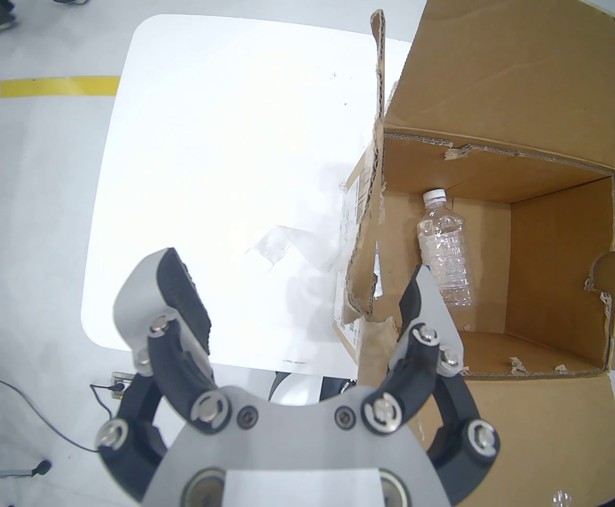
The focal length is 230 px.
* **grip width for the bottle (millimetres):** 66
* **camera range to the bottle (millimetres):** 332
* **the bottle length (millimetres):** 180
